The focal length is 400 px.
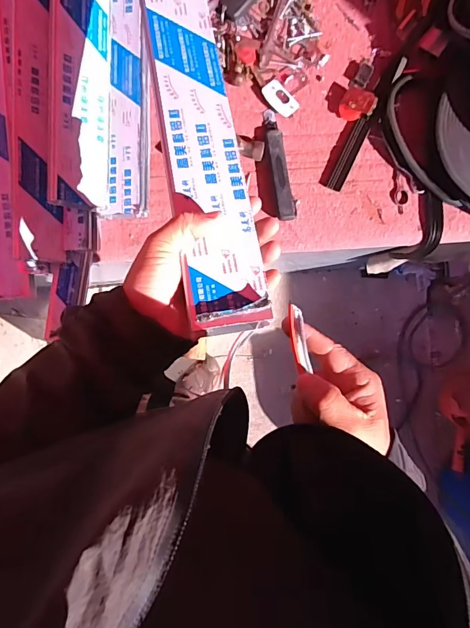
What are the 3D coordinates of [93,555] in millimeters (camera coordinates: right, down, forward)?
(-47, 79, 132)

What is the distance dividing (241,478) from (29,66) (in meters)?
0.572

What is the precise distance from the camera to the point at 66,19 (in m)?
0.494

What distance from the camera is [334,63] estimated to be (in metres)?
0.624

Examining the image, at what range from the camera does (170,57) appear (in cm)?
37.4

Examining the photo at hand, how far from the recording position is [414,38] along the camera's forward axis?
2.039 feet

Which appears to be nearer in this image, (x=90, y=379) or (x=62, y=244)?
(x=90, y=379)

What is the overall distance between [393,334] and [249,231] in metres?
1.193

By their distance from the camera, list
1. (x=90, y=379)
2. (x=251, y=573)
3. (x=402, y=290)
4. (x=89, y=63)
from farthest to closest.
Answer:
(x=402, y=290) > (x=89, y=63) > (x=90, y=379) > (x=251, y=573)

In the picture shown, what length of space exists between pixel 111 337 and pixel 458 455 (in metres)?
1.334

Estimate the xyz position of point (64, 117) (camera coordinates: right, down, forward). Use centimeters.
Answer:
(-20.7, -23.9, 48.8)

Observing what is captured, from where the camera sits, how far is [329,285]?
135.6 centimetres

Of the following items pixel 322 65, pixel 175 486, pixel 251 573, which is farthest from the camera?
pixel 322 65

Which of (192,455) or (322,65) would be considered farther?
(322,65)

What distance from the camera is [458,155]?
23.72 inches

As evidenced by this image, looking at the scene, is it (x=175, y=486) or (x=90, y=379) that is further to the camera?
(x=90, y=379)

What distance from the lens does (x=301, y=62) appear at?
61.6 cm

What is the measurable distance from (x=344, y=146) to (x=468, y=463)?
1110 mm

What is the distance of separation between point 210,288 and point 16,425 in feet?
0.558

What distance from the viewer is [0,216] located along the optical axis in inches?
21.96

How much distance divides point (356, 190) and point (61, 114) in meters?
0.432

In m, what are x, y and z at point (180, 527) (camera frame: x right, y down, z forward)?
(-0.020, 0.079, 0.148)

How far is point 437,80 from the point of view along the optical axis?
0.594 meters
